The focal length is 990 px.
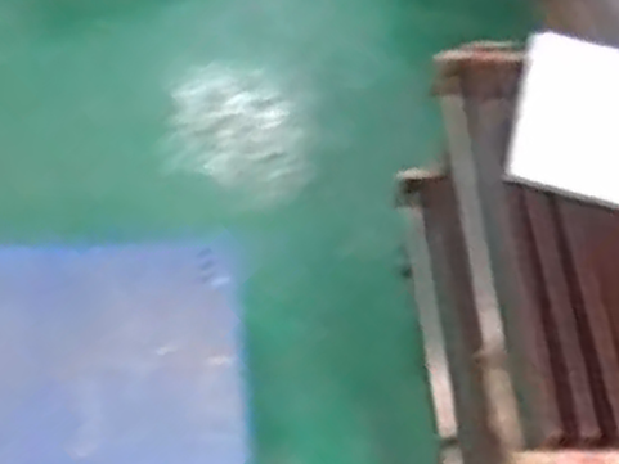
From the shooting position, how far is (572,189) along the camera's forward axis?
1.321m

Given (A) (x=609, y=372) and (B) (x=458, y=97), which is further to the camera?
(B) (x=458, y=97)

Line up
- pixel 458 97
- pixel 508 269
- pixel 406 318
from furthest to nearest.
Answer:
1. pixel 406 318
2. pixel 458 97
3. pixel 508 269

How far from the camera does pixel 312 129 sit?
2168mm

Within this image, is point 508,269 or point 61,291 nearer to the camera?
point 508,269

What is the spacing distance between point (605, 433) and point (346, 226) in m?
0.944

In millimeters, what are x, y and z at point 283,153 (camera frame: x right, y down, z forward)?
(-53, -167, 2071)

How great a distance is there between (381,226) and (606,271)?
756mm

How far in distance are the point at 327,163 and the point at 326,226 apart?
0.147 meters

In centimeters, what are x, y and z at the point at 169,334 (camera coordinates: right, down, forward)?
(-21.0, 15.3, 150.0)

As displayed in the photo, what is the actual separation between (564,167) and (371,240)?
667mm

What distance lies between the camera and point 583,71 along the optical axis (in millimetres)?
1471

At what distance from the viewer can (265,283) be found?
6.309ft

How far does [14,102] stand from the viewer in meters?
2.031

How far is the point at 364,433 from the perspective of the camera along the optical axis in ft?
5.515

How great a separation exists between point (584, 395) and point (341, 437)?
0.610 meters

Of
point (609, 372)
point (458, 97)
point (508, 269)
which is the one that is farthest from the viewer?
point (458, 97)

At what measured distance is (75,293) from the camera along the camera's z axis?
152.6 centimetres

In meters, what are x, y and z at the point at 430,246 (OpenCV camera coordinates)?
(0.209, 0.022, 1.696)

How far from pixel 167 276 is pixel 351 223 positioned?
1.756 ft

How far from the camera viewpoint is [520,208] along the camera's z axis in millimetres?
1330

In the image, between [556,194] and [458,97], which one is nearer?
[556,194]

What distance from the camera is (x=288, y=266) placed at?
194.4 centimetres
